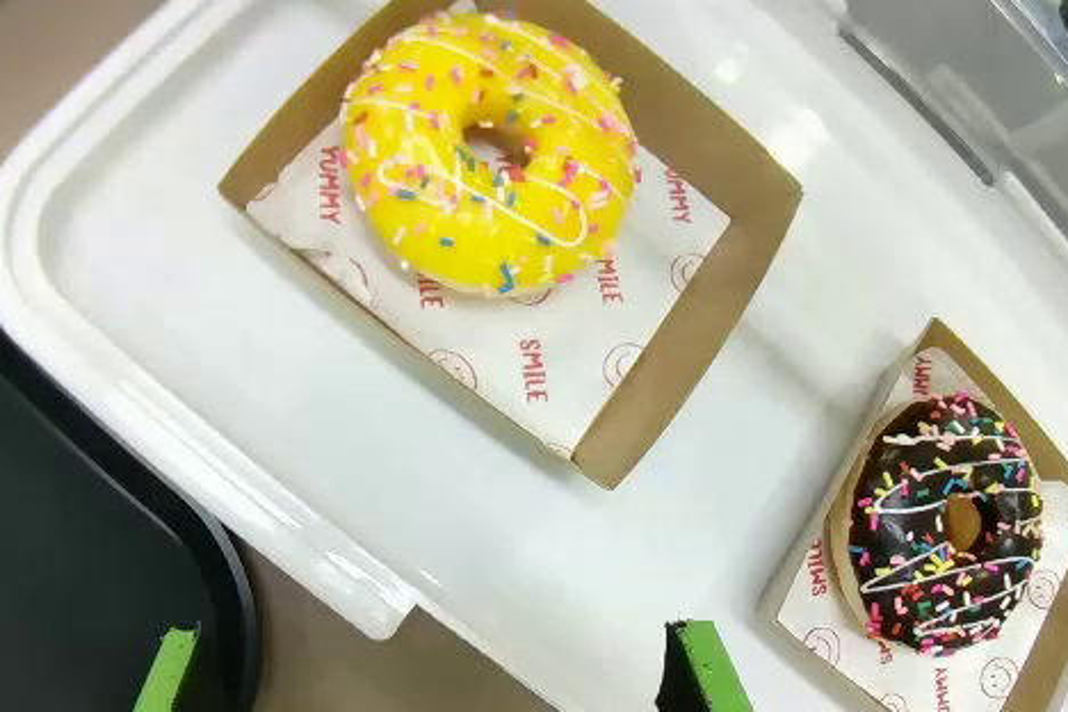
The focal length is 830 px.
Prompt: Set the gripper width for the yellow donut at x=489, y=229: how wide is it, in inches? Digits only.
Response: 3.5

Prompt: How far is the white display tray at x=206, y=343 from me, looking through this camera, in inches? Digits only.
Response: 9.4

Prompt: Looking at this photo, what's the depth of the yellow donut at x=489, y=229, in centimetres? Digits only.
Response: 23.0

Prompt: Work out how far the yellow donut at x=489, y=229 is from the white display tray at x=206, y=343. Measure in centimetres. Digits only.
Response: 9.2

